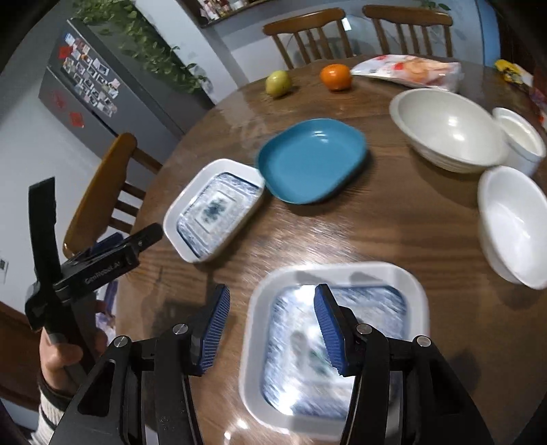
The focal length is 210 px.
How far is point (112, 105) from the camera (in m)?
0.774
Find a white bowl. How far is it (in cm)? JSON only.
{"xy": [430, 112], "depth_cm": 17.7}
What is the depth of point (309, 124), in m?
0.269
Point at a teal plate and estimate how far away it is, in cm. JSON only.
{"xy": [310, 160], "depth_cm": 25.8}
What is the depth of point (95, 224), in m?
0.377
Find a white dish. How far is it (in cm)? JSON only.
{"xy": [223, 195], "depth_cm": 29.6}
